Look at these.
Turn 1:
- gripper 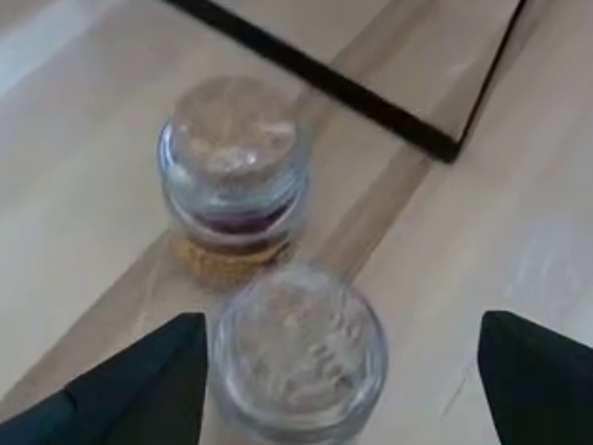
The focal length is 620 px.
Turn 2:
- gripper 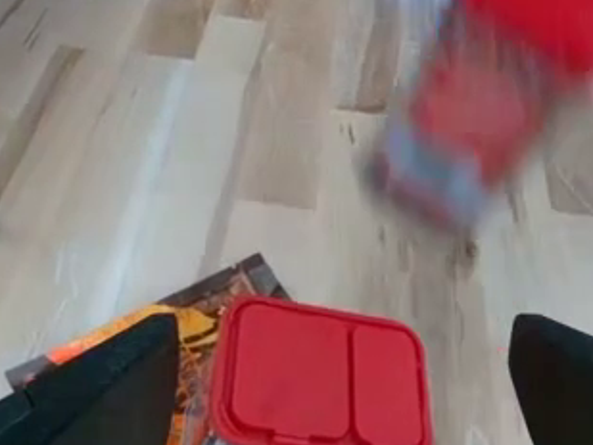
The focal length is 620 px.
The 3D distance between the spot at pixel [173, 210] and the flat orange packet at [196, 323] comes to seventy-four millimetres.
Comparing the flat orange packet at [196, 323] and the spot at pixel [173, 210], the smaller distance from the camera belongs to the flat orange packet at [196, 323].
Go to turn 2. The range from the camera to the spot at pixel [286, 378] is one hundred seventy-nine millimetres.
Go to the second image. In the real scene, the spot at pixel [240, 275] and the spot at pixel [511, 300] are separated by one hundred thirty-five millimetres, point to point.
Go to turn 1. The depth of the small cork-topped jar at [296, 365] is one hundred twenty-four millimetres.
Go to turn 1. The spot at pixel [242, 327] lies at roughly one hundred twenty-eight millimetres from the camera.
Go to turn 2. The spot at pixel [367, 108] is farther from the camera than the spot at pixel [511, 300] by seventy-eight millimetres.
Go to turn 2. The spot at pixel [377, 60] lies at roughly four hundred twenty-three millimetres from the camera.
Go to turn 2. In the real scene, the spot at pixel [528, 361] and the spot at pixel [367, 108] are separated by three hundred seven millimetres, point to point.
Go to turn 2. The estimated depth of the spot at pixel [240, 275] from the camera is three hundred millimetres.
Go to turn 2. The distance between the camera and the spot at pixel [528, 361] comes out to ninety-eight millimetres.
